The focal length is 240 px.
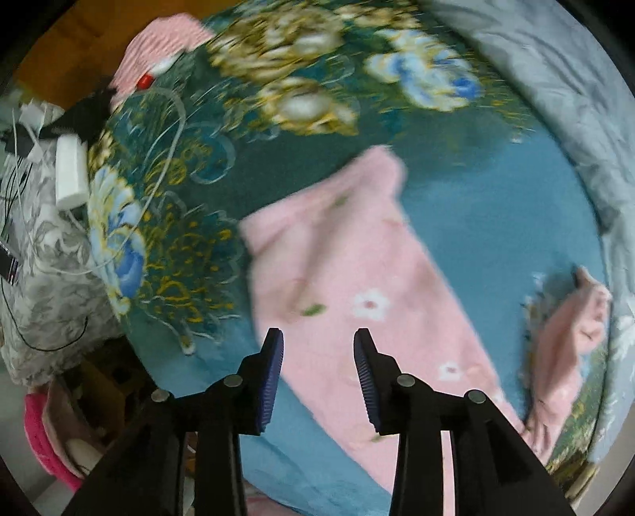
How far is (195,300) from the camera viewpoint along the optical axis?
23.1 cm

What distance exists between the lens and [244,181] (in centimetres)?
23.0

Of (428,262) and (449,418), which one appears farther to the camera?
(428,262)

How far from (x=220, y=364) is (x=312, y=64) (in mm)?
371

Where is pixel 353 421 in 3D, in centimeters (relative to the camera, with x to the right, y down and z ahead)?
(3.9, 16.1, 22.9)

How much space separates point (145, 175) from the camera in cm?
22.5

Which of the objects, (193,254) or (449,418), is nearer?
(449,418)

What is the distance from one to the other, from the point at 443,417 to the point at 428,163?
25.7 cm

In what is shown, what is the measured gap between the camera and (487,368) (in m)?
0.238

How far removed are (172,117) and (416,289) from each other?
358 mm

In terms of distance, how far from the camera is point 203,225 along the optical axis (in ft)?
0.756

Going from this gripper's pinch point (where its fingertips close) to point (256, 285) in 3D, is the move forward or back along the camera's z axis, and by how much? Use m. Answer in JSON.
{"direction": "forward", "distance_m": 0.099}

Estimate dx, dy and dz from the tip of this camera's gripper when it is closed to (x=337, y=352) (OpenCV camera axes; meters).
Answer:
(0.020, 0.042, 0.099)

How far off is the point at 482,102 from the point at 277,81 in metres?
0.293

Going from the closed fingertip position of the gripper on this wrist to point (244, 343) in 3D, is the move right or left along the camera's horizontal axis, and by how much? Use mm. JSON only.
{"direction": "left", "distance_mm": 73}

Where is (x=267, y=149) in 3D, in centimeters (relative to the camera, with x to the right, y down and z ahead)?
(-5.2, -13.0, 22.8)

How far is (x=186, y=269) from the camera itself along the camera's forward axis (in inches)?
9.08

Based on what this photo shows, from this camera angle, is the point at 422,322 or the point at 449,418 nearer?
the point at 449,418

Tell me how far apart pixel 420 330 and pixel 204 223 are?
252 mm

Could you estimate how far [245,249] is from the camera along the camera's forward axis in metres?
0.232

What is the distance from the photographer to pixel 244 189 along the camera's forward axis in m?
0.230

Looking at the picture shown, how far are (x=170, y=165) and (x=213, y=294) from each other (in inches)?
6.31

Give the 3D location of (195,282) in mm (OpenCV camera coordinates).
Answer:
(-126, 10, 231)

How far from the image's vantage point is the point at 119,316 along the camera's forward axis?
0.745 ft

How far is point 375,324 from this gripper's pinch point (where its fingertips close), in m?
0.119
